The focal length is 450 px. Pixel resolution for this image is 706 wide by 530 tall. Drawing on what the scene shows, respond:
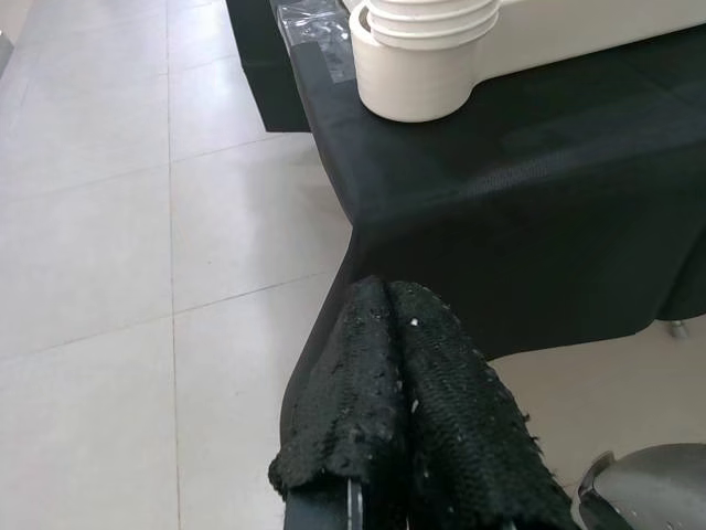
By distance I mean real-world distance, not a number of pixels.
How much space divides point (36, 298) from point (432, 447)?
4.130ft

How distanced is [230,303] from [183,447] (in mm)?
319

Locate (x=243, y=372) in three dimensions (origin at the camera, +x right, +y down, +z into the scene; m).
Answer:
(-0.237, 0.213, 0.934)

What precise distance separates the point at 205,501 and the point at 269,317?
0.377 m

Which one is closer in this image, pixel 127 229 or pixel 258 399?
pixel 258 399

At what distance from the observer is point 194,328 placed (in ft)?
3.273

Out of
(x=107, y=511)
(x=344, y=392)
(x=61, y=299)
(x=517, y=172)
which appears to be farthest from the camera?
(x=61, y=299)

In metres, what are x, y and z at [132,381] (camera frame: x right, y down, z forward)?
(-0.469, 0.232, 0.933)

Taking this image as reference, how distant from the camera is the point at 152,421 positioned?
2.911 feet

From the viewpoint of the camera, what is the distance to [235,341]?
97.3 centimetres

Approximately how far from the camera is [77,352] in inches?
38.33

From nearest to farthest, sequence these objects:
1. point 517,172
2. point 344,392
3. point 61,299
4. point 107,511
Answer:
point 344,392 → point 517,172 → point 107,511 → point 61,299

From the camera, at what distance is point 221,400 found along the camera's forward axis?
905 millimetres

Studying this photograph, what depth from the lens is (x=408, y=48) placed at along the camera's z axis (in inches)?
9.03

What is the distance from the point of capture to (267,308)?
101.5 centimetres

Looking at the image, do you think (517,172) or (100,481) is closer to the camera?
(517,172)

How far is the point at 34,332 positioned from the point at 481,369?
120.4 centimetres

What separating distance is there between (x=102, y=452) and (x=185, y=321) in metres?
0.296

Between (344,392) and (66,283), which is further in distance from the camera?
(66,283)

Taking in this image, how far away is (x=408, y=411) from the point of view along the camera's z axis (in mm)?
64

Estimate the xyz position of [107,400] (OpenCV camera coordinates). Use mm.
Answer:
(-511, 265, 913)

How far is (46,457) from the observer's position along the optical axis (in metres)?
0.856

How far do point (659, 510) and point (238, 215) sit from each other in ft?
3.451
